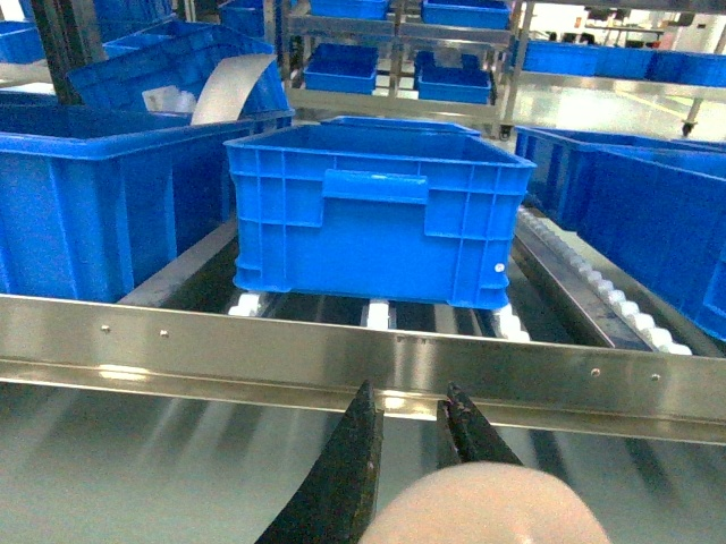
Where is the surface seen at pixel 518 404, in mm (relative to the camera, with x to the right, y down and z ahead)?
(143, 117, 446)

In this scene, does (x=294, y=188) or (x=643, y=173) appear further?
(x=643, y=173)

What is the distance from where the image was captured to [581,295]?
0.527 metres

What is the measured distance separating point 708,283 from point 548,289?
0.172 m

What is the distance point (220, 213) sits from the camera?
0.701 m

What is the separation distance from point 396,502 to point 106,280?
447 millimetres

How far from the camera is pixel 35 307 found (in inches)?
16.47

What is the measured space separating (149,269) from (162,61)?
515 millimetres

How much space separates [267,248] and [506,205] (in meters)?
0.254

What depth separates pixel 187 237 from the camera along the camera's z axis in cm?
58.7

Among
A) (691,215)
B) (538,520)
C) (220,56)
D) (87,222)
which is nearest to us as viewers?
(538,520)

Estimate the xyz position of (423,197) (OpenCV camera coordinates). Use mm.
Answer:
(49, -85, 443)

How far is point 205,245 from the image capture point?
59.3 cm

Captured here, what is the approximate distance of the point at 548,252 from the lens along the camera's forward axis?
0.685m

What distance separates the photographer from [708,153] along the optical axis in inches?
31.85

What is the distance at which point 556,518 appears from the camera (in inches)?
2.45

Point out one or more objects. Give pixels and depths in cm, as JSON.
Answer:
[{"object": "tray", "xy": [372, 249], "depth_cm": 48.7}]

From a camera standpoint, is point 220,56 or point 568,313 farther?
point 220,56
